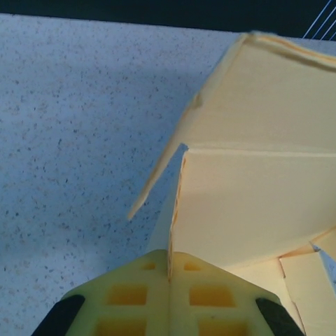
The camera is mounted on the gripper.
How much farther from the viewer is pixel (79,252) than the paper box at pixel (278,181)? (Unit: centimeters)
=> 10.0
Which is the closer of the two, pixel (150,30) or pixel (167,262)?
=> pixel (167,262)
Checking: how far is the paper box at pixel (278,181) from pixel (167,262)? (Unit: centimeters)
=> 5.8
How far is pixel (266,98) from pixel (118,200)? (Unit: centimeters)
=> 18.4
If I'm looking through this camera, how far away is pixel (266,98)? (Unit: centimeters)
=> 7.3
What distance separates pixel (229,34) from the camera? (Unit: centimeters)
=> 39.5
How far away does pixel (118,200) sit from the point where this was shot? (Unit: centimeters)
=> 23.7
